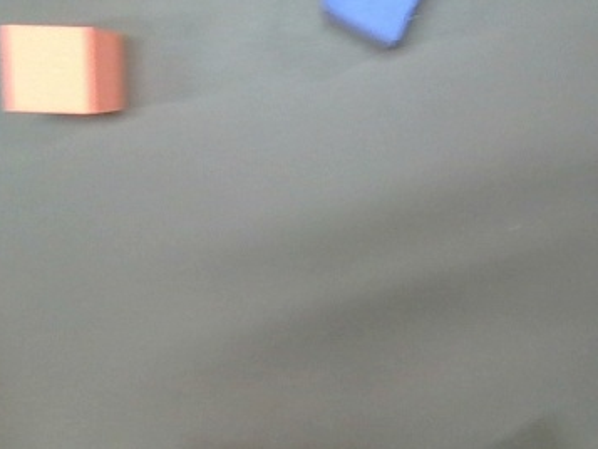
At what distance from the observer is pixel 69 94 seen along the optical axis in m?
0.466

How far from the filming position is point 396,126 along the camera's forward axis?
0.515 meters

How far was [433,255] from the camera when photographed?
1.750 ft

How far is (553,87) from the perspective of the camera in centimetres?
49.8

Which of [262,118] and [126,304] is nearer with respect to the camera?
[262,118]

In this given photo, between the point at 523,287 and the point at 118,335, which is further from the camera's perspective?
the point at 118,335

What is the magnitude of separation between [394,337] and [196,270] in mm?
177

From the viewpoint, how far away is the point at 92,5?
51.6cm

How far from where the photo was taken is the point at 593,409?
1.803ft

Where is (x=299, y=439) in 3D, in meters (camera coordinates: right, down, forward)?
(0.001, 0.193, 0.579)

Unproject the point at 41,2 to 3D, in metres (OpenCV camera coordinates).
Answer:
(-0.199, -0.172, 0.519)

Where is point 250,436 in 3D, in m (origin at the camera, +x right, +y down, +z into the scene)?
(-0.043, 0.190, 0.582)

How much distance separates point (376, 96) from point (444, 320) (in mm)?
196

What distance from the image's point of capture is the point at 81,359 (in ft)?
1.902

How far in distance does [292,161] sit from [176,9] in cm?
14.7

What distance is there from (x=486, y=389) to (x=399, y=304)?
0.110 metres

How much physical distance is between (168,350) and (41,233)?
14.5 cm

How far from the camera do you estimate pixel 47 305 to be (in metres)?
0.571

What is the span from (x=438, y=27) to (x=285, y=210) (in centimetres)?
18.8

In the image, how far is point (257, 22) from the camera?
1.666 feet
